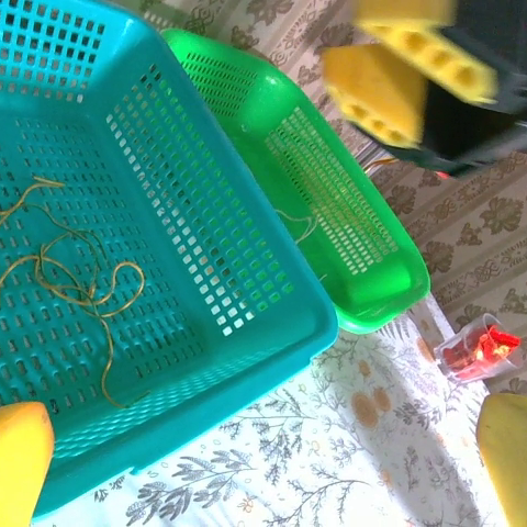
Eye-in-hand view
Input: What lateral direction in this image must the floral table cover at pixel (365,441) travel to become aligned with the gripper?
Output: Left
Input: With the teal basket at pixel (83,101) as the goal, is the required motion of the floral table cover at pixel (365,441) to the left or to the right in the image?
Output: Left
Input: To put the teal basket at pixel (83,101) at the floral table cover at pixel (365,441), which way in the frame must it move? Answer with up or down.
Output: Down
